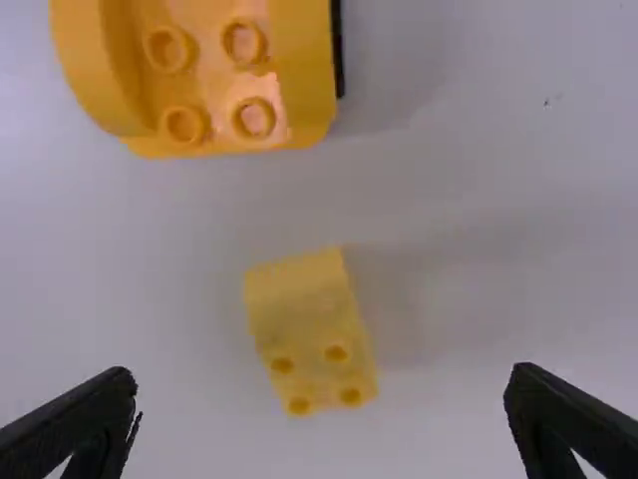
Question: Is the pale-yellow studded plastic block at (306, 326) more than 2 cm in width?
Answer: yes

